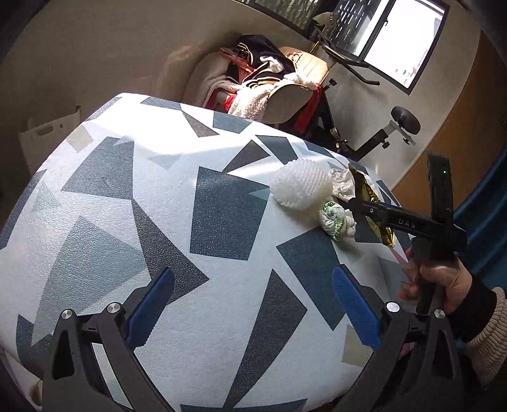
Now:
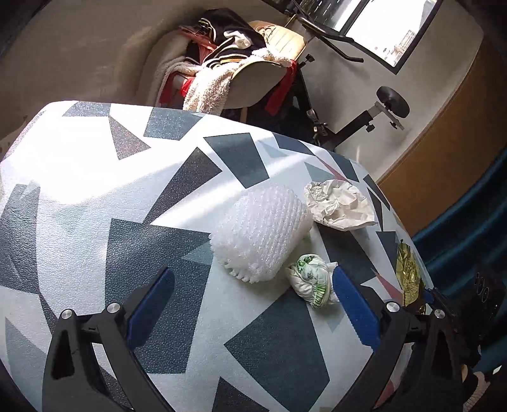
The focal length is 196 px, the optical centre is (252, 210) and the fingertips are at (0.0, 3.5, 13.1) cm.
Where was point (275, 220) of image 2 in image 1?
[310, 174]
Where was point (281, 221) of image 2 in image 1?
[313, 176]
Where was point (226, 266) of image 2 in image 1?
[278, 200]
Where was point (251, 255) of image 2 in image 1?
[297, 186]
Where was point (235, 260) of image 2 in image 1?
[285, 193]
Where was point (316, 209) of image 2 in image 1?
[335, 186]
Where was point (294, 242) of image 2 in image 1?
[321, 192]
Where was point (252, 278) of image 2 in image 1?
[296, 203]
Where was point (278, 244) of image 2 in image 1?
[311, 186]
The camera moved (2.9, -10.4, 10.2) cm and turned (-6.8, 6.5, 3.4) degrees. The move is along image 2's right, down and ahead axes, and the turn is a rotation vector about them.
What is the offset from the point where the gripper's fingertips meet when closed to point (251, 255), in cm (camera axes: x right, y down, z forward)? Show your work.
In image 1: (297, 186)
Lens distortion: small
Corrected for the turn = (297, 186) rotated by (6.8, -6.5, -3.4) degrees = (273, 161)
Shift in y = 161 − 255 = -94 px
Pixels from centre = 161 − 210 = -49 px
Depth = (focal length × move down − pixels from centre × move ahead) ÷ shift = (196 × (-10.4) − (-49) × 10.2) ÷ (-94) = (-2038.4 − (-499.8)) ÷ (-94) = -1538.6 ÷ (-94) = 16.4 cm
Right of the camera ≈ 0.0 cm
Down from the camera ≈ 3.9 cm
From the fingertips = (right, down, depth) − fingertips = (0.0, 3.9, 16.4) − (0.0, 3.5, 13.1) = (0.0, 0.4, 3.3) cm
Between the fingers? no
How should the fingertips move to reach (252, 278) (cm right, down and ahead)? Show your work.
In image 1: (296, 203)
Lens distortion: small
Corrected for the turn = (296, 203) rotated by (6.8, -6.5, -3.4) degrees = (272, 178)
Shift in y = 178 − 278 = -100 px
Pixels from centre = 178 − 210 = -32 px
Depth = (focal length × move down − pixels from centre × move ahead) ÷ shift = (196 × (-10.4) − (-32) × 10.2) ÷ (-100) = (-2038.4 − (-326.4)) ÷ (-100) = -1712 ÷ (-100) = 17.1 cm
Right of the camera ≈ 0.0 cm
Down from the camera ≈ 6.2 cm
From the fingertips = (right, down, depth) − fingertips = (0.0, 6.2, 17.1) − (0.0, 3.5, 13.1) = (0.0, 2.7, 4.0) cm
Between the fingers? no
